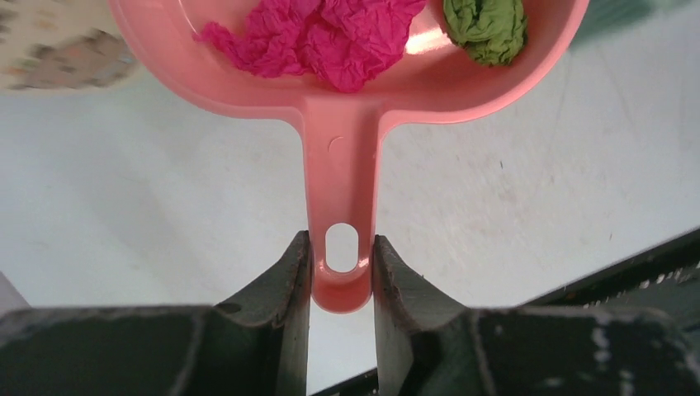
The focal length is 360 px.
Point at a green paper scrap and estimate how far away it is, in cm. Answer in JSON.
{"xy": [487, 22], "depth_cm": 11.5}
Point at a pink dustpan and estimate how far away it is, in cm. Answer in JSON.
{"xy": [438, 90], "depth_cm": 12.5}
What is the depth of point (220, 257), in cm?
38.6
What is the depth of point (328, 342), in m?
0.393
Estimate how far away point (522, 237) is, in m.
0.330
